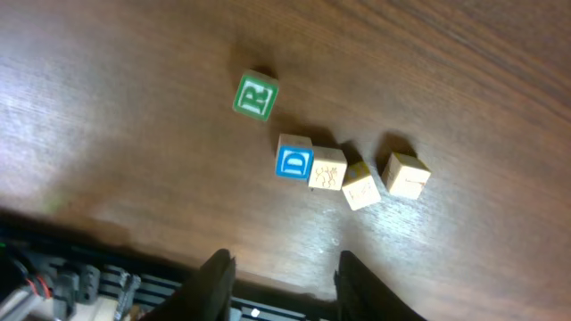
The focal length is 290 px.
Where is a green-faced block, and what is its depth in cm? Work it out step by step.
Position in the image: (256, 94)
Opposite edges: (238, 88), (274, 102)
Span in pixels = √((274 − 238)² + (102 − 88)²) = 39 px
Physical span ≈ 3.0 cm
Depth = focal length × physical span / span in pixels = 290 × 3.0 / 39 = 22.3 cm
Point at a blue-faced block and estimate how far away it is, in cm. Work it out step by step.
Position in the image: (294, 160)
Opposite edges: (291, 177), (298, 136)
Span in pixels = √((298 − 291)² + (177 − 136)²) = 42 px
Physical span ≈ 3.8 cm
Depth = focal length × physical span / span in pixels = 290 × 3.8 / 42 = 26.2 cm
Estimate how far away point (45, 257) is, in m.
0.311
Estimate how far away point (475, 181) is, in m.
0.301
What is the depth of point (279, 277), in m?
0.362
